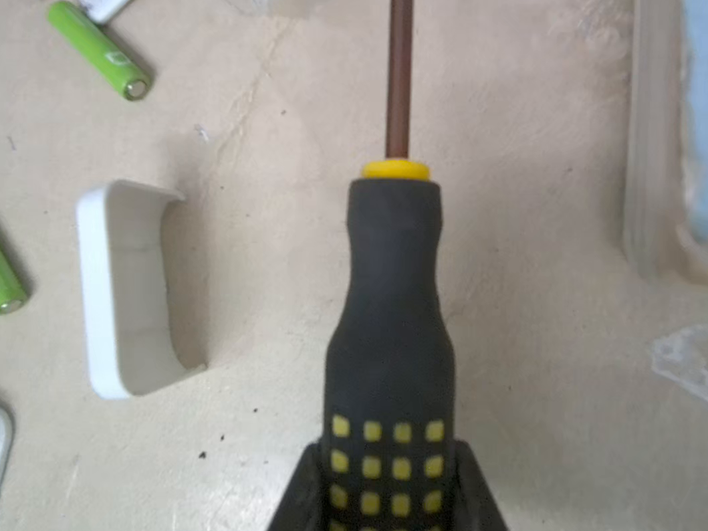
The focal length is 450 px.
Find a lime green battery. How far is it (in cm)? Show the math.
Location: (85, 36)
Edge pixels: (52, 4), (144, 95)
Size in pixels = sqrt((144 - 52)**2 + (95 - 4)**2) = 129 px
Real size ~ 4.5 cm
Distance from the camera = focal length * real size / size in pixels = 450 * 4.5 / 129 = 15.7 cm
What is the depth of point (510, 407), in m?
0.13
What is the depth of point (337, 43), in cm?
14.5
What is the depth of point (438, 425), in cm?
7.4
